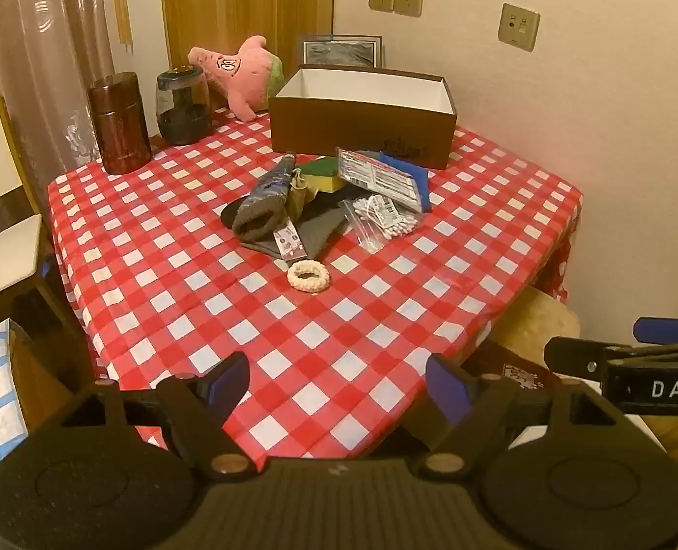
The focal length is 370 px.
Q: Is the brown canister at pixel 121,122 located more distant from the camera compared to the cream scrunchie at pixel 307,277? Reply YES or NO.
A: YES
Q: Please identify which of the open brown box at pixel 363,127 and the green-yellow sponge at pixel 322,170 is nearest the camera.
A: The green-yellow sponge
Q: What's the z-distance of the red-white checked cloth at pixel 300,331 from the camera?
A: 0.404 metres
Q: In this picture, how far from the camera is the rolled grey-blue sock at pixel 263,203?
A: 0.455 metres
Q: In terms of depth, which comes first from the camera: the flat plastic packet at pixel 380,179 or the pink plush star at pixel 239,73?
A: The flat plastic packet
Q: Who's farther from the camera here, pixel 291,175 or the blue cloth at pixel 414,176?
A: The blue cloth at pixel 414,176
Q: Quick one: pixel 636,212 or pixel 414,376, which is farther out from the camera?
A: Pixel 636,212
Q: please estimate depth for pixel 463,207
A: 0.576 metres
